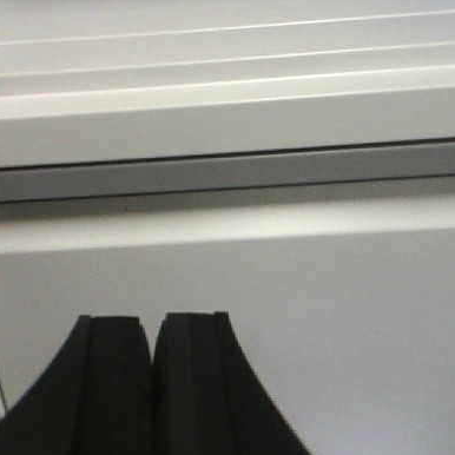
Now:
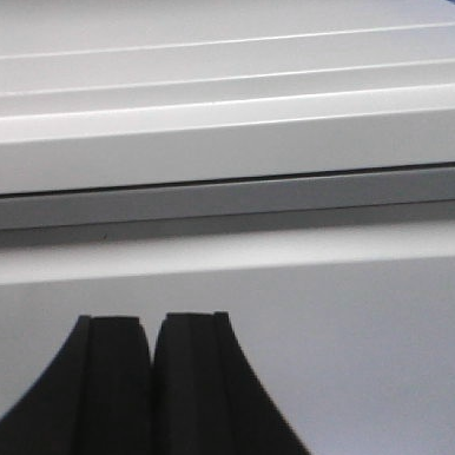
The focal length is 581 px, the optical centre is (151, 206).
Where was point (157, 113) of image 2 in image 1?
[175, 91]
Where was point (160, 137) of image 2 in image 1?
[179, 112]
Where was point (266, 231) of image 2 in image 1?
[277, 204]
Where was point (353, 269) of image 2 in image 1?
[358, 239]
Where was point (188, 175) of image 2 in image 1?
[204, 148]
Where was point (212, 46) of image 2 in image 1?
[227, 32]
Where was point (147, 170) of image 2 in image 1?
[167, 143]
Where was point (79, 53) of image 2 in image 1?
[101, 39]
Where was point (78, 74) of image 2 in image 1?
[101, 57]
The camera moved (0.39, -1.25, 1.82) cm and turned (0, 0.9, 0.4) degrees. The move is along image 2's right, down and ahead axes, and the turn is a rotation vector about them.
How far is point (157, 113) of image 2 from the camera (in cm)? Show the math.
Same point in image 1: (175, 91)
Lens distortion: small
Without the rotation = (175, 91) rotated by (0, -0.9, -0.4) degrees = (165, 91)
Shift in y = 91 - 113 = -22 px
Pixels from centre = 91 - 206 = -115 px
Depth = (focal length · move down - pixels from centre · move ahead) / shift = (581 · (-1.25) - (-115) · 1.82) / (-22) = (-726.25 - (-209.3)) / (-22) = -516.95 / (-22) = 23.5 cm
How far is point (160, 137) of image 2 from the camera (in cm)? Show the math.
Same point in image 1: (179, 112)
Lens distortion: small
Without the rotation = (179, 112) rotated by (0, -0.9, -0.4) degrees = (169, 112)
Shift in y = 112 - 137 = -25 px
Pixels from centre = 112 - 206 = -94 px
Depth = (focal length · move down - pixels from centre · move ahead) / shift = (581 · (-1.25) - (-94) · 1.82) / (-25) = (-726.25 - (-171.08)) / (-25) = -555.17 / (-25) = 22.2 cm
